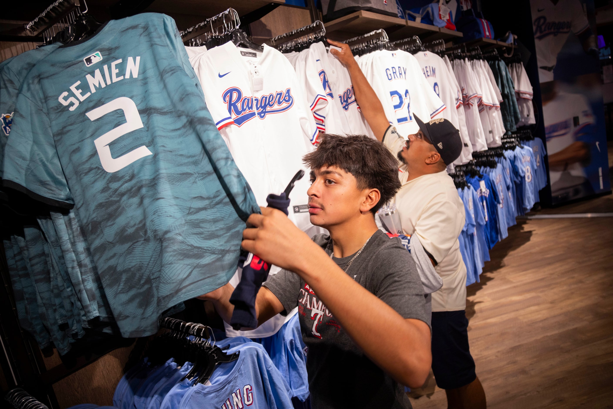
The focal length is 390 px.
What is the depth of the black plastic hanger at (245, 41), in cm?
187.5
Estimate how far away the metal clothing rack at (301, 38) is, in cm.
232.0
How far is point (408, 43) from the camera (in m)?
3.10
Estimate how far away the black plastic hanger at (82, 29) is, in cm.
130.1
